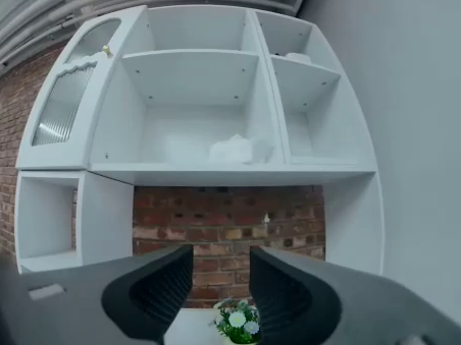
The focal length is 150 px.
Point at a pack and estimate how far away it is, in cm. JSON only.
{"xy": [236, 150], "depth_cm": 29.3}
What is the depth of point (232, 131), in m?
0.55
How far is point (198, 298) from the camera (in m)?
0.48
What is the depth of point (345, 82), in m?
0.37
